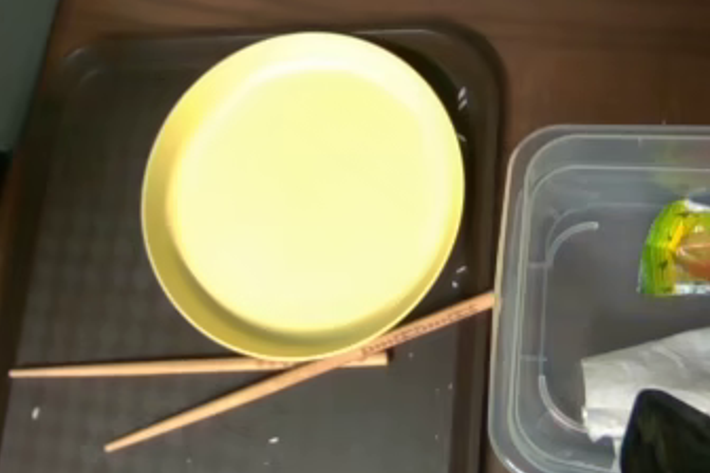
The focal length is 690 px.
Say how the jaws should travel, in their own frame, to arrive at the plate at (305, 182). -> Right 1.4 centimeters, then down 8.5 centimeters, then forward 29.1 centimeters.
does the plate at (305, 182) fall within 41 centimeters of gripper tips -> Yes.
